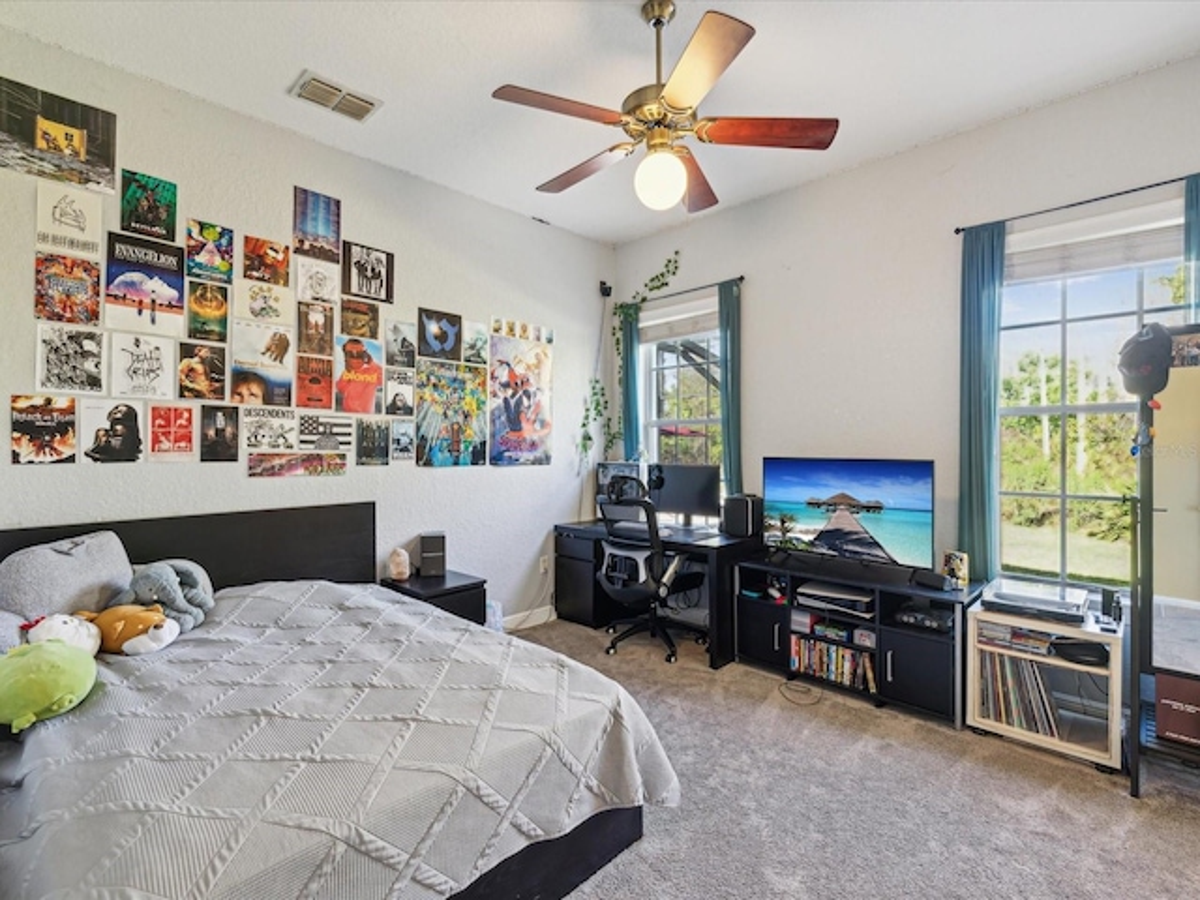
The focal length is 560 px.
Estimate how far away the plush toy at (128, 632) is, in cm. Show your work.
Opposite edges: (75, 613), (180, 633)
Physical span ≈ 37.1 cm
Span in pixels = √((180 − 75)² + (633 − 613)²) = 107 px
Distance = focal length × physical span / span in pixels = 560 × 37.1 / 107 = 194.2 cm
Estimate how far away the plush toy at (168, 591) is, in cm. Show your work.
Opposite edges: (132, 574), (213, 606)
Physical span ≈ 33.4 cm
Span in pixels = √((213 − 132)² + (606 − 574)²) = 87 px
Distance = focal length × physical span / span in pixels = 560 × 33.4 / 87 = 215.0 cm
